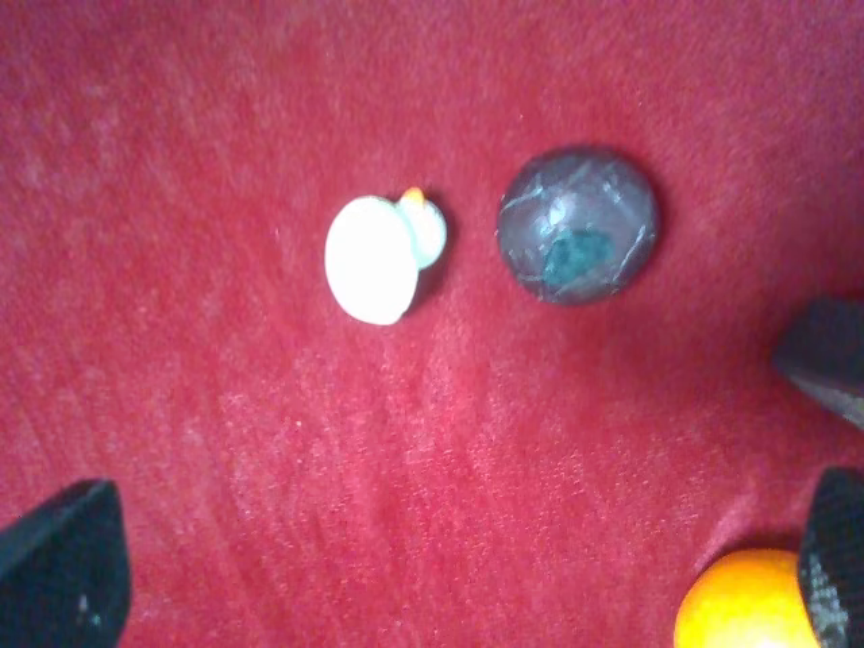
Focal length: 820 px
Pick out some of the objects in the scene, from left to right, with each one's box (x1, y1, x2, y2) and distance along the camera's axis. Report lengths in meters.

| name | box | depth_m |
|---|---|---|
| white rubber duck | [325, 188, 447, 325] | 0.307 |
| dark purple ball | [497, 147, 659, 305] | 0.285 |
| orange ball | [675, 549, 819, 648] | 0.311 |
| black plastic object | [774, 298, 864, 429] | 0.308 |

